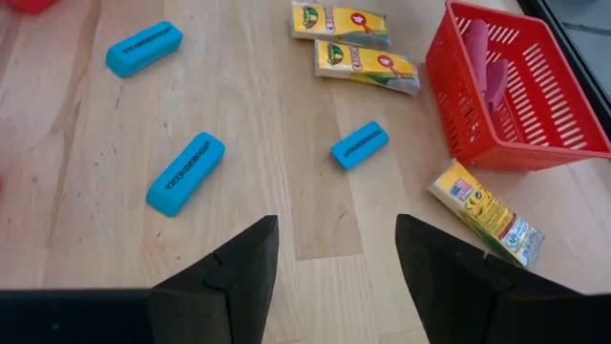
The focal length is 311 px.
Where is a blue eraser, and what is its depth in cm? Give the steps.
Position in the image: (186, 172)
Edges: (155, 209), (216, 137)
Apparent size = √((216 - 155)² + (209 - 137)²) = 94 px
Real size ≈ 6.0 cm
Depth = focal length · real size / apparent size = 311 · 6.0 / 94 = 19.9 cm
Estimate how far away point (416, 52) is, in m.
0.33
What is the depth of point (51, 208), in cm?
18.1
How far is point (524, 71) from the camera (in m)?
0.31
